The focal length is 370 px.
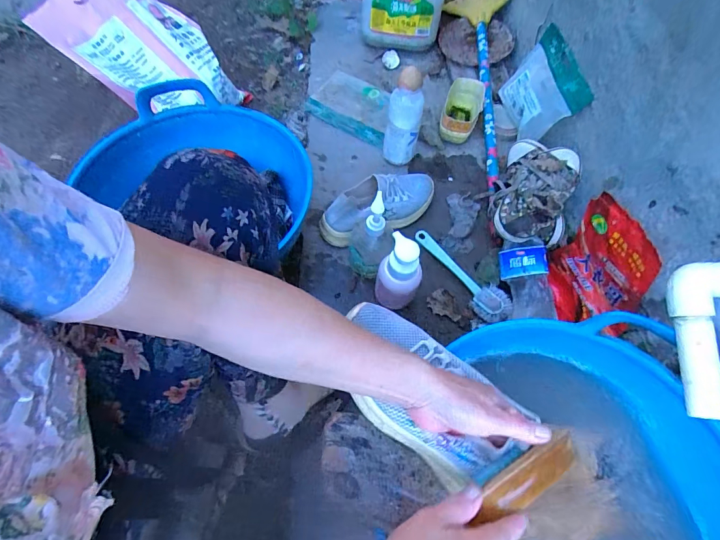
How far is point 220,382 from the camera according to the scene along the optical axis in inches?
24.44

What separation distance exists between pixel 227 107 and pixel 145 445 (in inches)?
23.00

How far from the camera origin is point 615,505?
44.1 cm

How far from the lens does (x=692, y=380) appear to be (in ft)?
1.00

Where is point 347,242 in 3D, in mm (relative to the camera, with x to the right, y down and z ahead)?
(-23, -50, 668)

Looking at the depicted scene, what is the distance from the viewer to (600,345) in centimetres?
45.7

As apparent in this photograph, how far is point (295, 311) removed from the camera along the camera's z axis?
11.36 inches

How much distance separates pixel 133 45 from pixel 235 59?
1.052ft

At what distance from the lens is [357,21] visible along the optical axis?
98.2cm

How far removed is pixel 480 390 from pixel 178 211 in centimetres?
28.9

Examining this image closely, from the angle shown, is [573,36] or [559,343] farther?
[573,36]

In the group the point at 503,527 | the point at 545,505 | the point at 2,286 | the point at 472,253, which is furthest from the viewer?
the point at 472,253

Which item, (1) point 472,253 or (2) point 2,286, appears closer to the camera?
(2) point 2,286

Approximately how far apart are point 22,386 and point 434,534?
268 millimetres

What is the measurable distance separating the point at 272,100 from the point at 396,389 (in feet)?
2.81

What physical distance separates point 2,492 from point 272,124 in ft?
2.07

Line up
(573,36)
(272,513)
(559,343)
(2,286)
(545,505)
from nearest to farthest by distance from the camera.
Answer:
(2,286)
(545,505)
(559,343)
(272,513)
(573,36)

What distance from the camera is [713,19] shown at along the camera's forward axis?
483 mm

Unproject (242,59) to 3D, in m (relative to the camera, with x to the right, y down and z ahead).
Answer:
(-0.325, -0.580, 1.030)

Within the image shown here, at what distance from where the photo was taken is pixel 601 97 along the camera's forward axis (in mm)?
686

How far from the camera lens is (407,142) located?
2.367 ft

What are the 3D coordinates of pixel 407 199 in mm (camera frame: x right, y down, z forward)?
(88, -129, 689)

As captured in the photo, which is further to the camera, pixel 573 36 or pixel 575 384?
pixel 573 36
